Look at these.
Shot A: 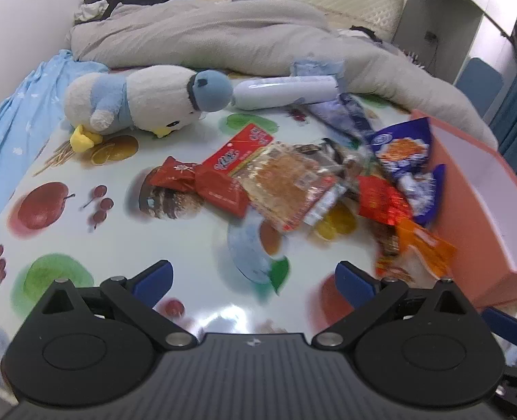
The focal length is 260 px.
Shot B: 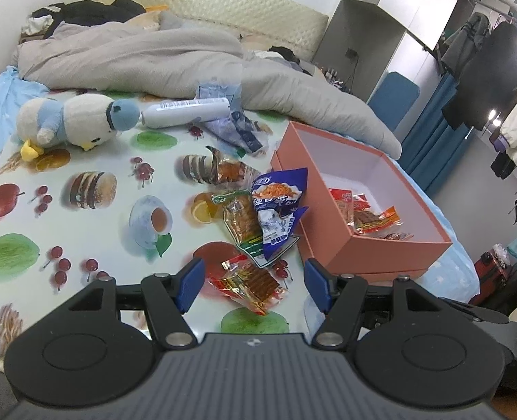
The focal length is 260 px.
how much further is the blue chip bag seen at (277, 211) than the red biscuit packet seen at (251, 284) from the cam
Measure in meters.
The blue chip bag seen at (277, 211) sits 0.102 m further back.
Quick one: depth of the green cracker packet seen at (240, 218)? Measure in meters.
Maybe 0.420 m.
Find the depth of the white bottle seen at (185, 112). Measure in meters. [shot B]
I'd estimate 0.556 m.
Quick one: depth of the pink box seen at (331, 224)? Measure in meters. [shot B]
0.364 m.
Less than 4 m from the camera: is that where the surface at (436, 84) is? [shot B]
Yes.
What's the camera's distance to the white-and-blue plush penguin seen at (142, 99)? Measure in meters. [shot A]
Somewhere near 0.299 m.
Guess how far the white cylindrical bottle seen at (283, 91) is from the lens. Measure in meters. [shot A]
Around 0.445 m.
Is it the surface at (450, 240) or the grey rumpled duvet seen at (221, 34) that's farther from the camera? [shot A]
The grey rumpled duvet seen at (221, 34) is the farther one.
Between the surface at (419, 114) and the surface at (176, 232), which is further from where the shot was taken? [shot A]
The surface at (419, 114) is further away.
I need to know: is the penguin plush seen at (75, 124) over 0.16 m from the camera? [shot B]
Yes.
